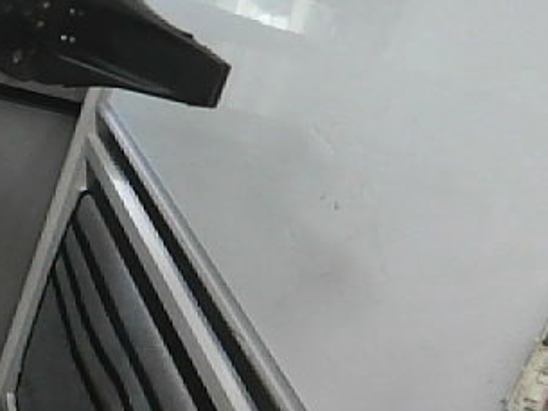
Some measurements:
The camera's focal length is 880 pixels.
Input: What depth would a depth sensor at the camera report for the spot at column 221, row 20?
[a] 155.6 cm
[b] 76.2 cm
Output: b
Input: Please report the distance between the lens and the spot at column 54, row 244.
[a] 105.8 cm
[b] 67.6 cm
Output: a
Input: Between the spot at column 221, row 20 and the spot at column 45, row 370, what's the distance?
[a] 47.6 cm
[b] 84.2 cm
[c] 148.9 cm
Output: a
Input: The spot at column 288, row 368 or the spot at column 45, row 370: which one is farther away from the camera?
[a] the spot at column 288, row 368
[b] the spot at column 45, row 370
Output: b
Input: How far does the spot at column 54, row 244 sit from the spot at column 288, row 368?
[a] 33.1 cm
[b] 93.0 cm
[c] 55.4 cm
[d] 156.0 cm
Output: c
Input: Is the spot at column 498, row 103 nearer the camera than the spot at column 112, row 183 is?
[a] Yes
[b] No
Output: a
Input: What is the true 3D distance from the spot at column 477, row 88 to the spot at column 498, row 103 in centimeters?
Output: 2.1 cm
